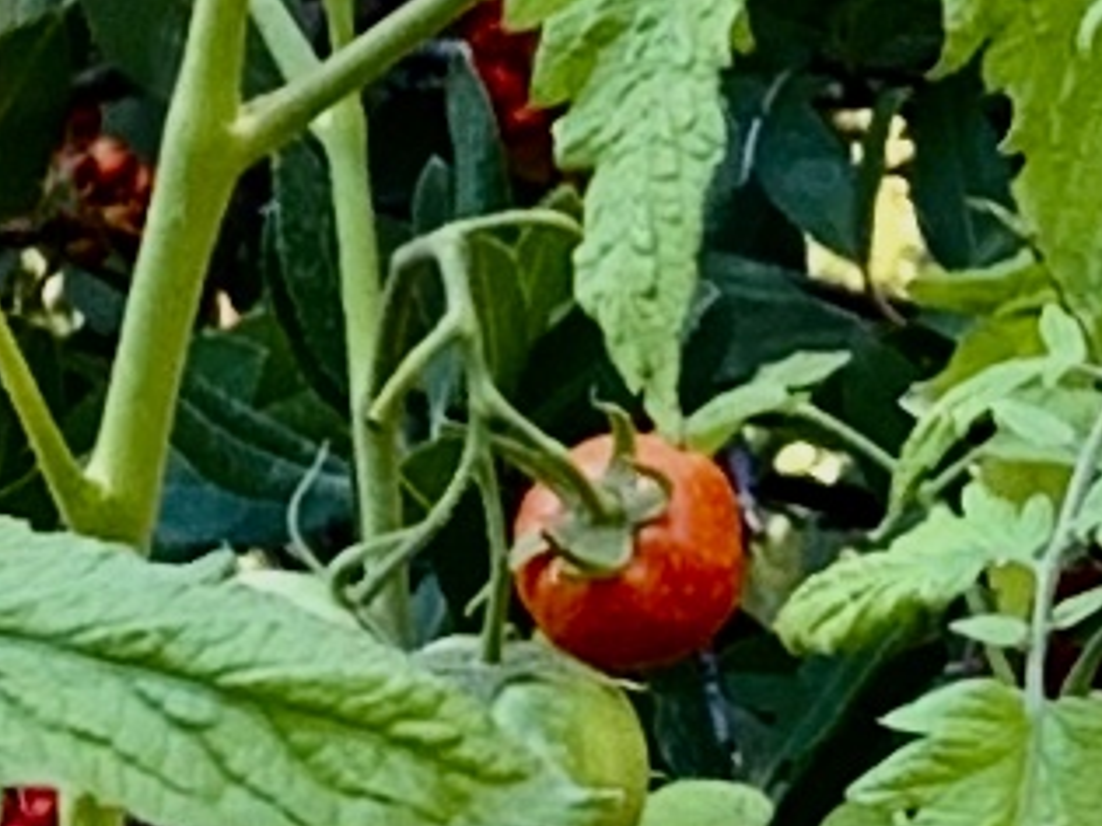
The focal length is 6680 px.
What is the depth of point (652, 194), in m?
0.881
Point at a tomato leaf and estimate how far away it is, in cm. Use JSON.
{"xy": [648, 47], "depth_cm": 89.5}
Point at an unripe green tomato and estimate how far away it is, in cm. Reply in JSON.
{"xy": [575, 757], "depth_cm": 95.2}
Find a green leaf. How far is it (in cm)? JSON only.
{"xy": [145, 701], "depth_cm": 78.2}
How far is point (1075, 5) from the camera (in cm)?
94.3
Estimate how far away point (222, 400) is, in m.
1.384
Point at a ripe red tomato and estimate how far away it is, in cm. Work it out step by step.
Position in the image: (634, 558)
Opposite edges: (544, 635), (725, 477)
Apparent span = √((725 − 544)² + (635 − 477)²) = 240 px
Physical span ≈ 3.7 cm
Distance = focal length × physical span / apparent span = 6680 × 3.7 / 240 = 103.0 cm
